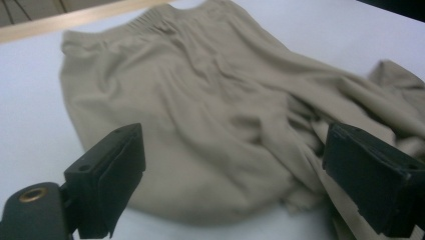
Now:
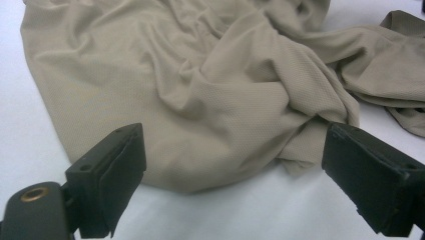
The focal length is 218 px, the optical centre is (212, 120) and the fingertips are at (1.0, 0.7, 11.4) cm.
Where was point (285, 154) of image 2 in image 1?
[288, 198]
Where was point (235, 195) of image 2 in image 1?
[245, 230]
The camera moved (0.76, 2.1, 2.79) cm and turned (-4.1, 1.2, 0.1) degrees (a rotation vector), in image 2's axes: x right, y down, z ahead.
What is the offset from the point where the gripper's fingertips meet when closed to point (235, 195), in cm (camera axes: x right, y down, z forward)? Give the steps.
In image 1: (245, 230)
Lens distortion: small
With the camera's turn undone = (245, 230) rotated by (4.1, -1.2, -0.1) degrees = (240, 211)
Shift in y = 211 − 195 = 16 px
Pixels from centre = 211 − 120 = 91 px
Depth = (focal length × move down − pixels from centre × move ahead) ÷ shift = (218 × 2.1 − 91 × 2.79) ÷ 16 = (457.8 − 253.89) ÷ 16 = 203.91 ÷ 16 = 12.7 cm
Right of the camera = (x − centre x) × depth ÷ focal length = (235 − 212) × 12.7 ÷ 218 = 1.3 cm
Down from the camera = (y − centre y) × depth ÷ focal length = (195 − 120) × 12.7 ÷ 218 = 4.4 cm
Offset = (right, down, depth) − fingertips = (1.3, 4.4, 12.7) − (1.0, 0.7, 11.4) = (0.3, 3.7, 1.3) cm
Between the fingers? no
